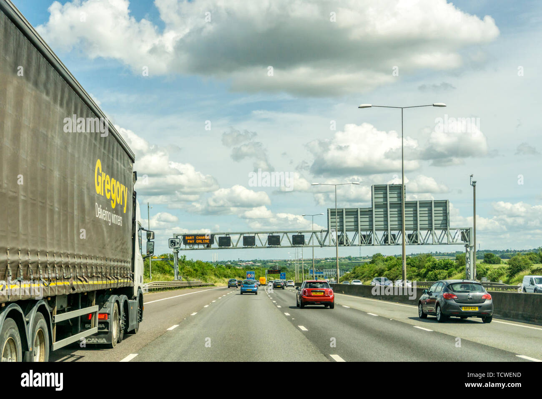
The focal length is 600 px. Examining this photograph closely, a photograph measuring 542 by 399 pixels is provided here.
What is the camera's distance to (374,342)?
44.9 ft

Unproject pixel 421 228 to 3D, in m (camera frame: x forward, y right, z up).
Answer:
(61.97, 15.68, -2.97)

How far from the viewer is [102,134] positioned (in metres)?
11.5

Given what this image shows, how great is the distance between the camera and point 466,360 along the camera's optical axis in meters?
10.4

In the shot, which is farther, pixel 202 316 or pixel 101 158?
pixel 202 316

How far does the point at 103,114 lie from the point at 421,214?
5371 cm

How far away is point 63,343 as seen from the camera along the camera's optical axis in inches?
367

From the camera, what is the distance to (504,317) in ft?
73.2

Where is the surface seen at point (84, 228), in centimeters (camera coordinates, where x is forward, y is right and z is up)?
(1007, -316, -50)

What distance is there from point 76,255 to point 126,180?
4.90 metres

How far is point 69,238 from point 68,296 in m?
1.37

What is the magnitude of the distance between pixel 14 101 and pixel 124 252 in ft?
24.0

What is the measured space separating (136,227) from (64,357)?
16.7ft

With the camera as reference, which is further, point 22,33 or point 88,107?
point 88,107

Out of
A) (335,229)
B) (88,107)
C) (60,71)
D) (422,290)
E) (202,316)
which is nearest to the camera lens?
(60,71)

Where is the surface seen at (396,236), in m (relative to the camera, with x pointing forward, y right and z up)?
(66.38, 14.00, -4.11)

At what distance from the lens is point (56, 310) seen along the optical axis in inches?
361

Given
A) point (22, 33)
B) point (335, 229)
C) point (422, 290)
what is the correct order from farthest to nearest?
point (335, 229) → point (422, 290) → point (22, 33)

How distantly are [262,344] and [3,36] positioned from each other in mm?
8897

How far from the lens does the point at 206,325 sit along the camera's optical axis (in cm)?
1844

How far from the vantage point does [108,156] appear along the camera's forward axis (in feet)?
39.4

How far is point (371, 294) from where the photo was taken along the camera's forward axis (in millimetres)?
42625

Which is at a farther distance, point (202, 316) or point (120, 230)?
point (202, 316)
